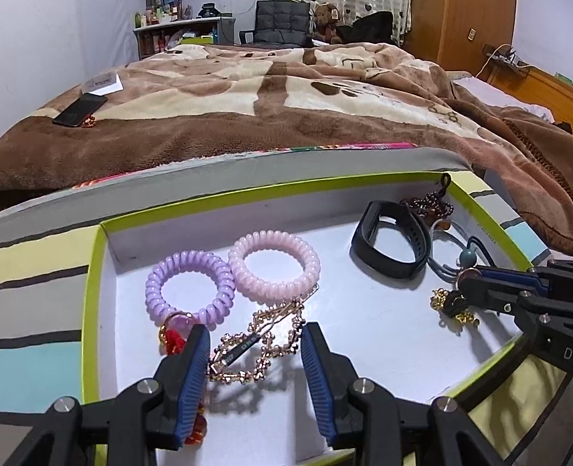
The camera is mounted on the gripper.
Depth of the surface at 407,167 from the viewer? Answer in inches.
11.7
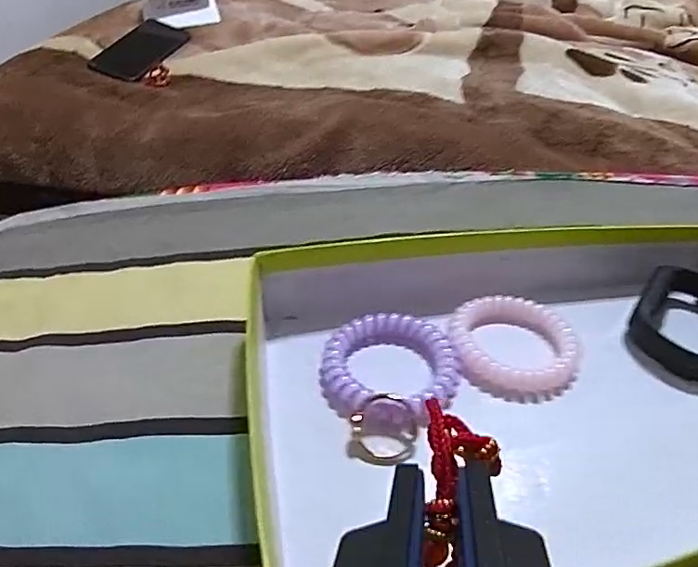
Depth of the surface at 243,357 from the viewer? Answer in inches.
8.9
